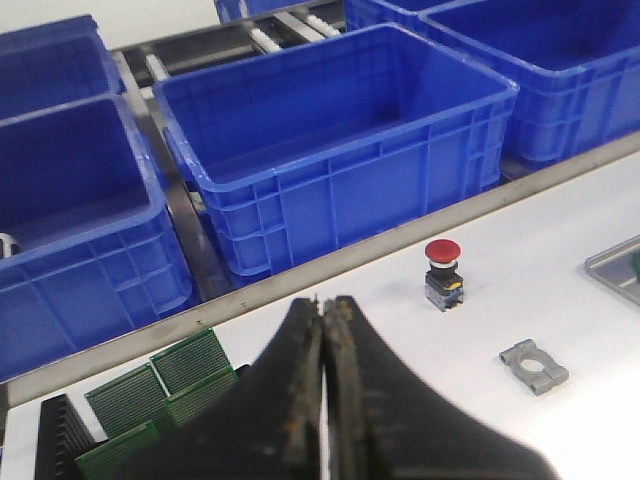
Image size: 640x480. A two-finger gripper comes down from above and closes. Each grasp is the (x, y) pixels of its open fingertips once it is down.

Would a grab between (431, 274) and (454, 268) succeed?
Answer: No

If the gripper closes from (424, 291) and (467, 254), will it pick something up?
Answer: Yes

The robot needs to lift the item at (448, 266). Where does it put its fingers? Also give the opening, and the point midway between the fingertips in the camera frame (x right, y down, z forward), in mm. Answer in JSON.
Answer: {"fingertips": [[415, 270], [469, 272]], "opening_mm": 58, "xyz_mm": [135, 57, 546]}

